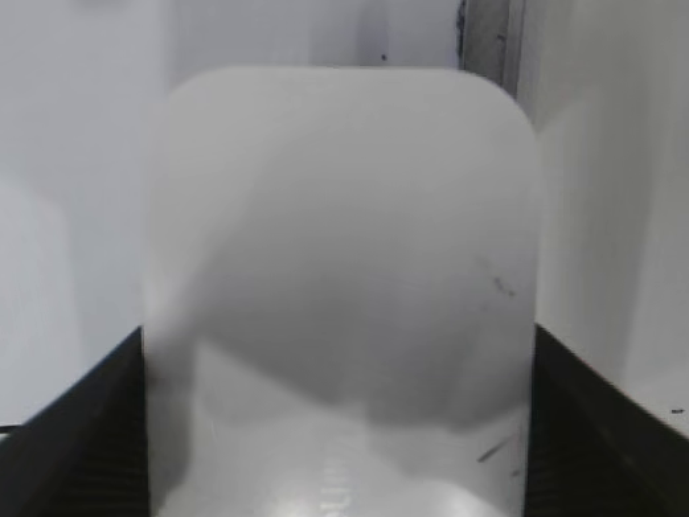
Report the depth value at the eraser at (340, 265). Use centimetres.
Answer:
It's about 9.8 centimetres away.
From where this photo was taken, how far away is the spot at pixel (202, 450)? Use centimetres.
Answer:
It's about 10.3 centimetres away.
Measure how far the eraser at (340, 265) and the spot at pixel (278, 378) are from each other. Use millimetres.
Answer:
They're about 20 millimetres apart.
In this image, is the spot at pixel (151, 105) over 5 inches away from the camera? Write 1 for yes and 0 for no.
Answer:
1
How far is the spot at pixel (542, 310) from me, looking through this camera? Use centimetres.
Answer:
About 18.1 centimetres from the camera.
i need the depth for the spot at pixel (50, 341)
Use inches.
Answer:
Somewhere near 7.0 inches.
